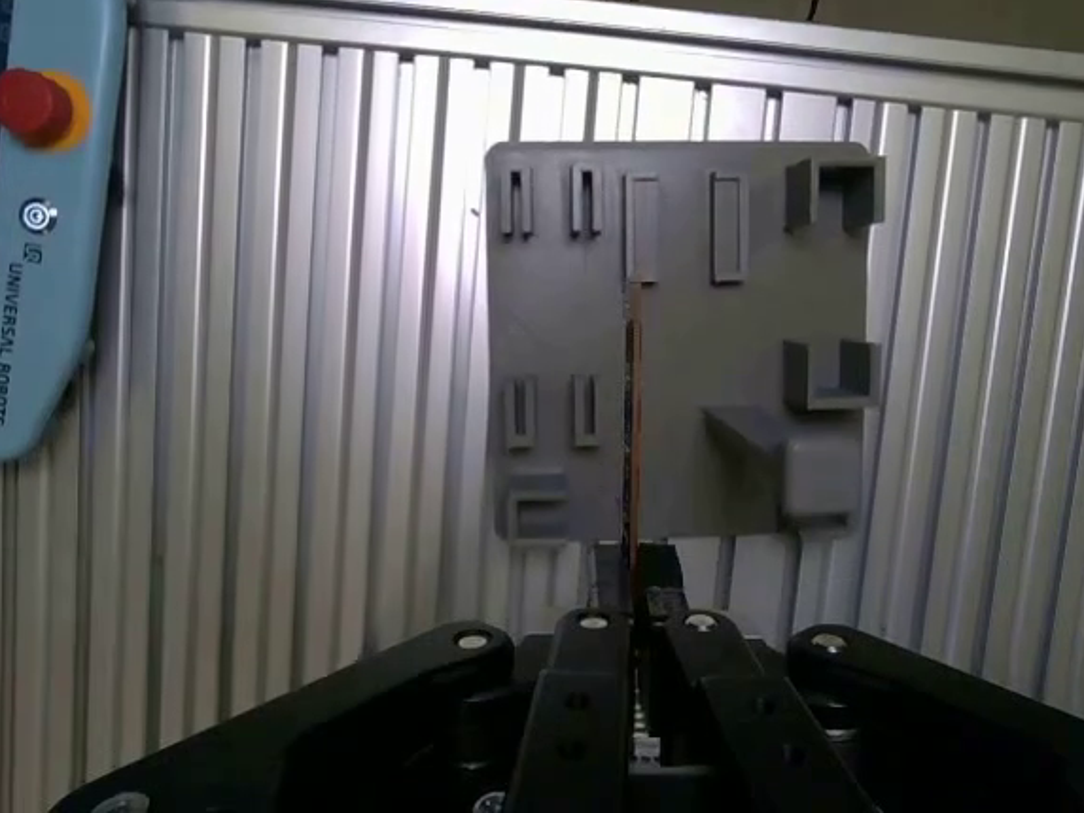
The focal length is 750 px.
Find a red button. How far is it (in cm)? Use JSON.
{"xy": [29, 104], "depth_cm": 32.7}
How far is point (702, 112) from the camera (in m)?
0.405
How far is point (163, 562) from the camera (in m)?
0.411
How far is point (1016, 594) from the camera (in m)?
0.436
